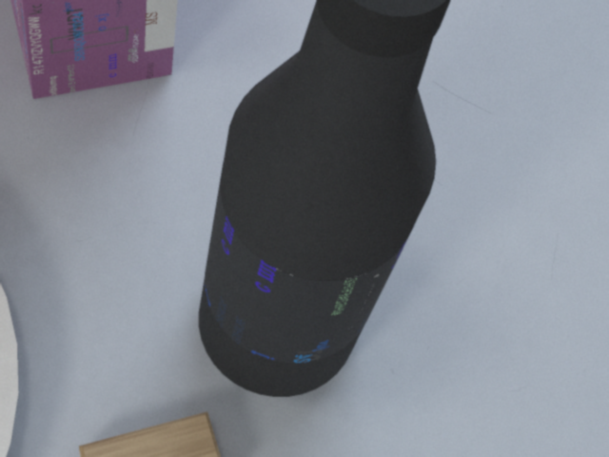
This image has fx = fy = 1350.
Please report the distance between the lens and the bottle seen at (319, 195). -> Depth: 35.4 cm.
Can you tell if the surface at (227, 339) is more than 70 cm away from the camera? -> no
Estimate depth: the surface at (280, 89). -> Looks like 34.9 cm.
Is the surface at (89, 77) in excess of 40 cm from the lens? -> yes
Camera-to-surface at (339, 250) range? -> 36.9 cm or so.
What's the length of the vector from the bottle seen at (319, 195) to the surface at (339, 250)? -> Approximately 2.2 cm.
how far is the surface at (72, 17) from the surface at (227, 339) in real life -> I'd say 12.9 cm.
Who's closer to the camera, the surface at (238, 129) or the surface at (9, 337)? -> The nearer one is the surface at (238, 129).
